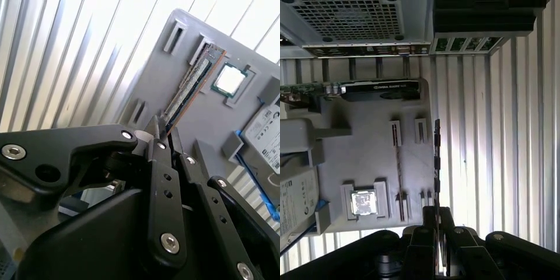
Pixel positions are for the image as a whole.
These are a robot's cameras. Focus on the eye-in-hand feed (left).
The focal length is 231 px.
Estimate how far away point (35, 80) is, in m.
0.320
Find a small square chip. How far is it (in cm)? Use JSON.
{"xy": [231, 80], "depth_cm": 30.7}
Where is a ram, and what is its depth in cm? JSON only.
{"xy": [190, 87], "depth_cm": 13.3}
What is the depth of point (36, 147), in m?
0.073
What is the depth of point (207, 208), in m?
0.084
